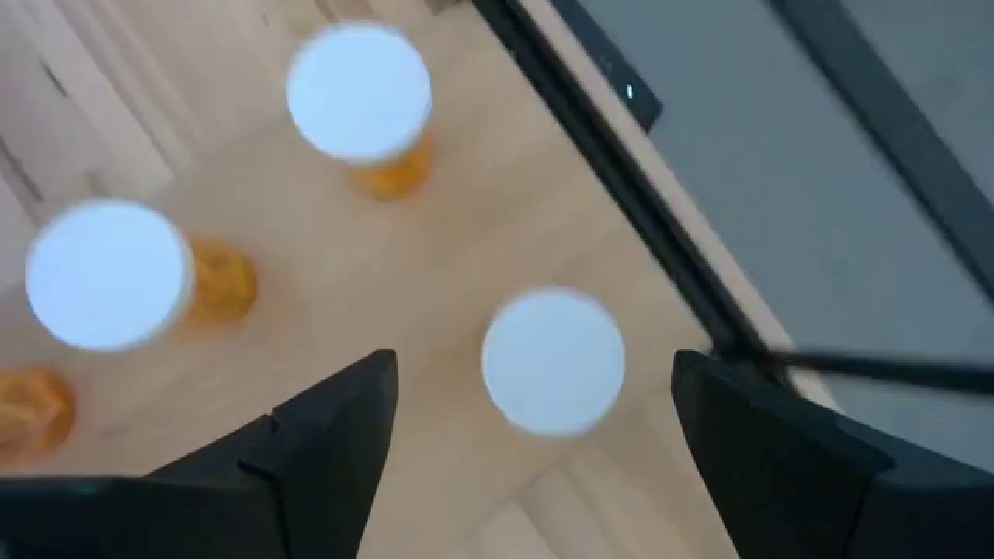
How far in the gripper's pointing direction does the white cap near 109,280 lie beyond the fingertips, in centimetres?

4.7 cm

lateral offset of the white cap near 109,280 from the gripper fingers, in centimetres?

12.7 cm left

